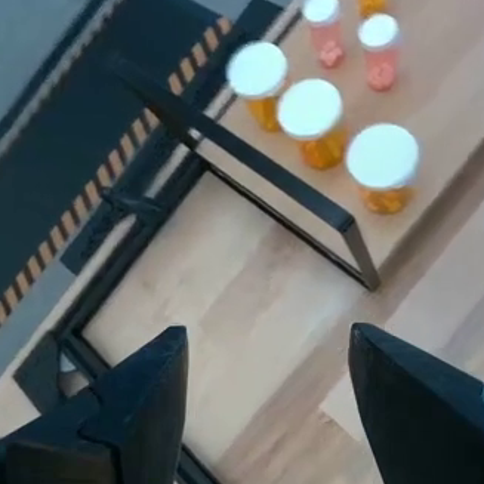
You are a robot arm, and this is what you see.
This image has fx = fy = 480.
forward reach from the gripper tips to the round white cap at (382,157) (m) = 0.22
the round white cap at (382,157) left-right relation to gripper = right
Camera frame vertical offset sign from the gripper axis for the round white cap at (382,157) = up
